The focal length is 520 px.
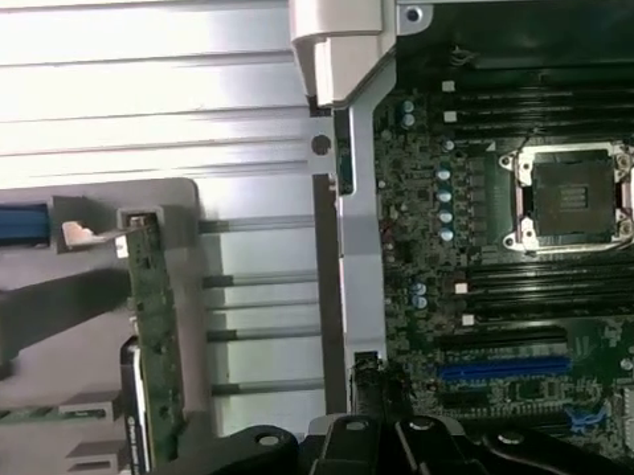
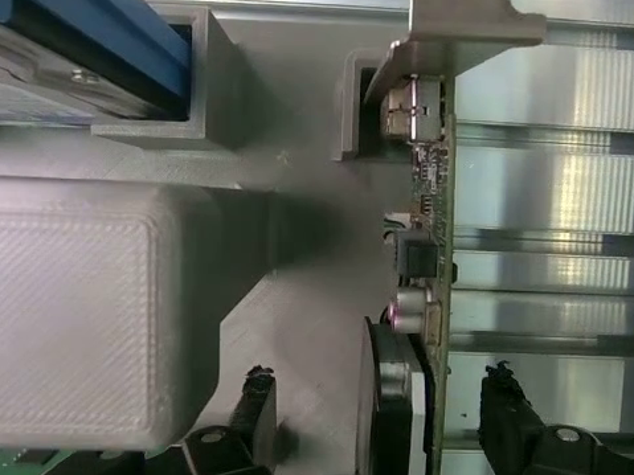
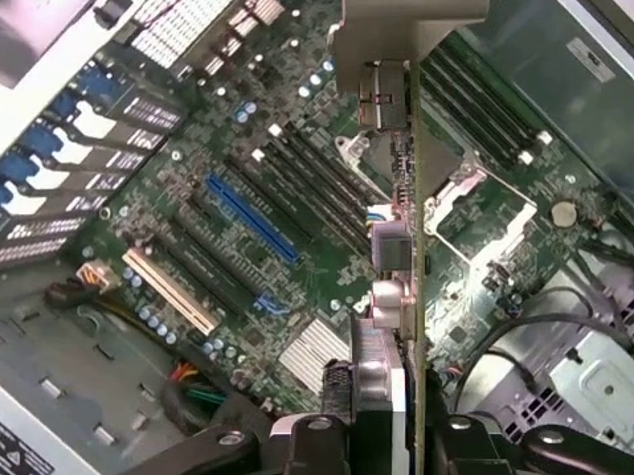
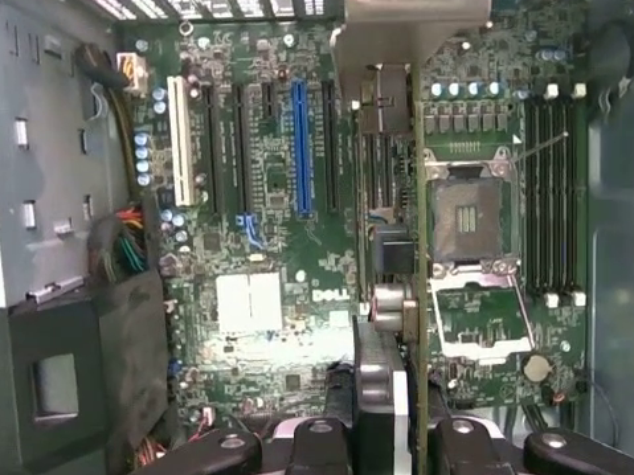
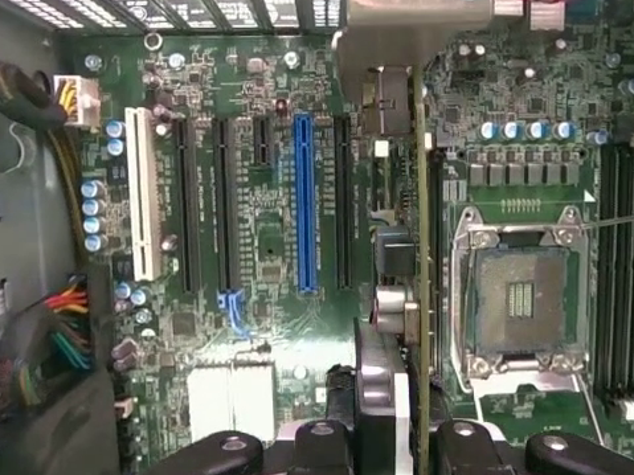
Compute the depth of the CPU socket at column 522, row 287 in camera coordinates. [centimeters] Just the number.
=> 27.8
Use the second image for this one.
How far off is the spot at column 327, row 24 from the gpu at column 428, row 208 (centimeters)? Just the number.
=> 9.8
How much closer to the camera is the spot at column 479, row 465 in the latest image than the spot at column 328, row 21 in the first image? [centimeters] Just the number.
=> 11.6
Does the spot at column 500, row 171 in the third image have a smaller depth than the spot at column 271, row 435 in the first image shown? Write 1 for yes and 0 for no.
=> 0
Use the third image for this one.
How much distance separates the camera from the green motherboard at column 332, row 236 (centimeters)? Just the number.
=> 39.8
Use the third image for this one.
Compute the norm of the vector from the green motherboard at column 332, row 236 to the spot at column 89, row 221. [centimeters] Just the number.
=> 18.4
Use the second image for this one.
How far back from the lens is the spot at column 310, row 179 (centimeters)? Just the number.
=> 19.2
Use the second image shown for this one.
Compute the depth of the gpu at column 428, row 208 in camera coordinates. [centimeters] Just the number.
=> 12.5
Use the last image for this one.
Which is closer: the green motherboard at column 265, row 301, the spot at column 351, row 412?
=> spot at column 351, row 412
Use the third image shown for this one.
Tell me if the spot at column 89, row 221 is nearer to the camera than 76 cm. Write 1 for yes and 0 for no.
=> 1
